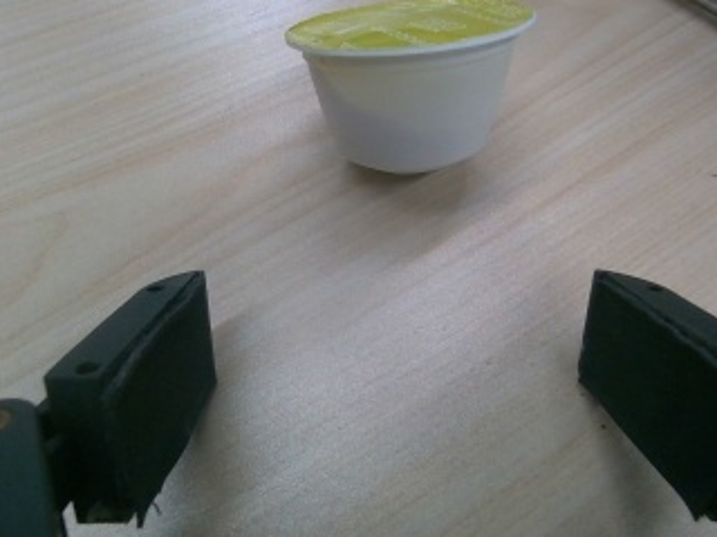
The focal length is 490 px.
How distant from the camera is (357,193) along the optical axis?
12.8cm

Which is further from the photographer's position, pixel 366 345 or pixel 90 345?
pixel 366 345

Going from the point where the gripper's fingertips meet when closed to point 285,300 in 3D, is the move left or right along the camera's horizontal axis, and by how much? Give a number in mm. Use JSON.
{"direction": "left", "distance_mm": 24}

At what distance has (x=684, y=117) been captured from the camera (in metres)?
0.143

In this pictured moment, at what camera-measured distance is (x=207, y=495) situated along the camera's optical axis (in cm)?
9.3

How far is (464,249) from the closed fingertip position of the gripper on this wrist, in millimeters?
23

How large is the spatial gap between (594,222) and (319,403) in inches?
3.25

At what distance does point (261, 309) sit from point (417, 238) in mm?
42

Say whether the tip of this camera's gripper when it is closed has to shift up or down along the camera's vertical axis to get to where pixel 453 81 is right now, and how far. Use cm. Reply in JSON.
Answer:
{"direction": "up", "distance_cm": 4.6}

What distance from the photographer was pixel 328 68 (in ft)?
0.332

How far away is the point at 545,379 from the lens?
10.5 cm

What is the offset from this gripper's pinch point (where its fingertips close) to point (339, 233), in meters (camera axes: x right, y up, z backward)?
(-0.012, 0.016, -0.008)

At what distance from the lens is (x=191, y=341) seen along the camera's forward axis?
0.262ft

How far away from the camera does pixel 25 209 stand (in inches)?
4.88

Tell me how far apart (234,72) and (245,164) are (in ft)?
0.123

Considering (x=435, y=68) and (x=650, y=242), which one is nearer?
(x=435, y=68)

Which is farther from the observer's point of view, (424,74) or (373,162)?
(373,162)

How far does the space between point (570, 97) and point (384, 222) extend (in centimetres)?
7.3

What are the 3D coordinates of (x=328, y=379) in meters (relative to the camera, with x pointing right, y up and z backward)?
(-0.006, -0.024, -0.104)

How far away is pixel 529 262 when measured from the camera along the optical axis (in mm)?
119

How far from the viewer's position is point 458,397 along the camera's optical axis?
0.103 meters

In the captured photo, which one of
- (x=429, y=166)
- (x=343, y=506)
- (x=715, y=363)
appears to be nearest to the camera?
(x=715, y=363)

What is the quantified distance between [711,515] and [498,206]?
3.11 inches

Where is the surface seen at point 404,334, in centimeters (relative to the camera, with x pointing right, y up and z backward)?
(1.0, -1.5, -10.9)

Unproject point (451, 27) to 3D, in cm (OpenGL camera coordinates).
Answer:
(1.9, 5.0, -10.1)

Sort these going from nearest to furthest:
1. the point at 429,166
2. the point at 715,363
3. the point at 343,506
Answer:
1. the point at 715,363
2. the point at 343,506
3. the point at 429,166
